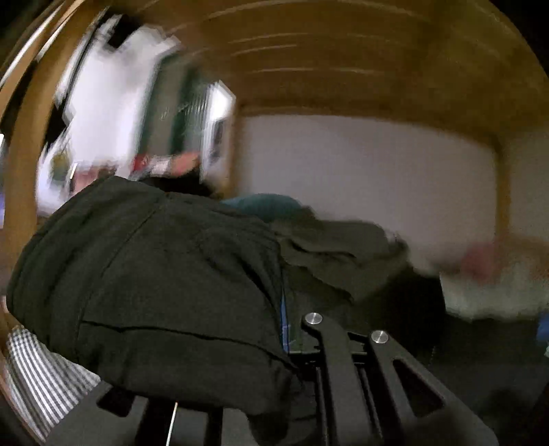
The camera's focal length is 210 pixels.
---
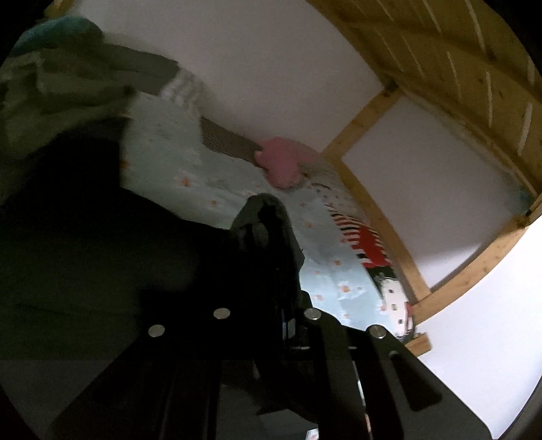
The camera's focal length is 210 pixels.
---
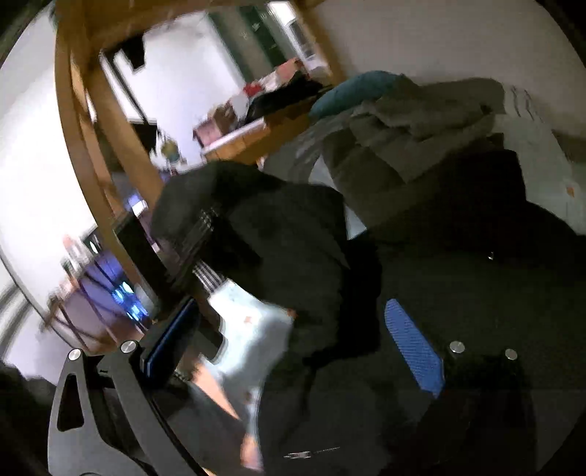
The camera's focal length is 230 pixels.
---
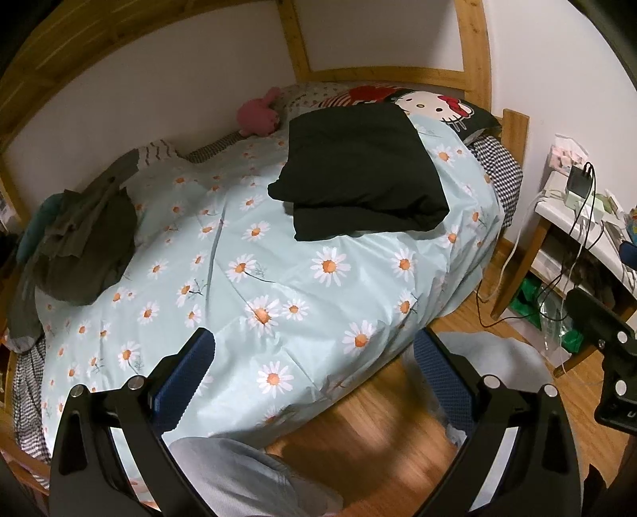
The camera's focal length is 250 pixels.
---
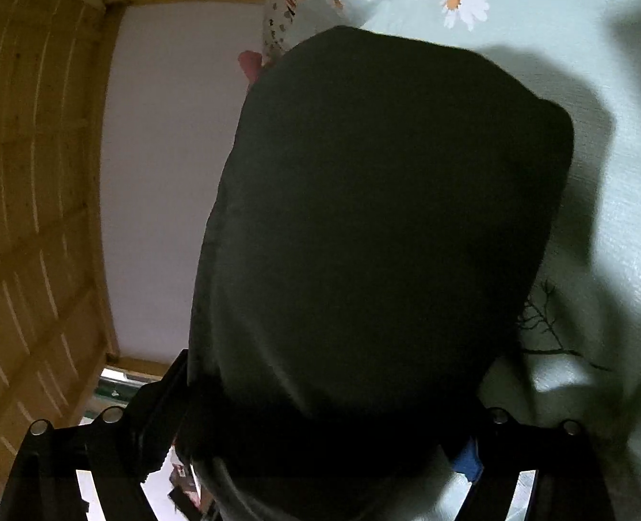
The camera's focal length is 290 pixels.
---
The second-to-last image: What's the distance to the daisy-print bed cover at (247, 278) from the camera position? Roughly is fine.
Looks like 44 centimetres.
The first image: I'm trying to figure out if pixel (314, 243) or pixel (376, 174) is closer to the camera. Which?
Pixel (314, 243) is closer to the camera.
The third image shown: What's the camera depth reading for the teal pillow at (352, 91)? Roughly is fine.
Approximately 71 centimetres.
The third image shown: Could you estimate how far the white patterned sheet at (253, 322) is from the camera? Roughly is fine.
Approximately 41 centimetres.
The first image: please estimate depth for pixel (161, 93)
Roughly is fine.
I'd estimate 158 centimetres.
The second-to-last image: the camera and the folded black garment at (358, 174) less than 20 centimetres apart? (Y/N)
N
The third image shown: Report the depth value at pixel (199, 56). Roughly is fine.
Estimated at 149 centimetres.
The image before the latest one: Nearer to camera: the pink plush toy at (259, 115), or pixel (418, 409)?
pixel (418, 409)
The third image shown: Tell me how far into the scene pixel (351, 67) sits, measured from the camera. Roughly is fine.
The depth is 98 centimetres.
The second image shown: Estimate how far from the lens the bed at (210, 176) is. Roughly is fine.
64 centimetres from the camera.
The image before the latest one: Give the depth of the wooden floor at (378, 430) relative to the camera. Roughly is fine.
62 centimetres.
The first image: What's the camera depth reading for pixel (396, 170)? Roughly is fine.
Somewhere near 104 centimetres.
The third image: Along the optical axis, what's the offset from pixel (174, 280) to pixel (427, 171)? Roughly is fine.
The gap is 14 centimetres.
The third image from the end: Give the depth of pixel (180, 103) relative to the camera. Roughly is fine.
Roughly 157 centimetres from the viewpoint.
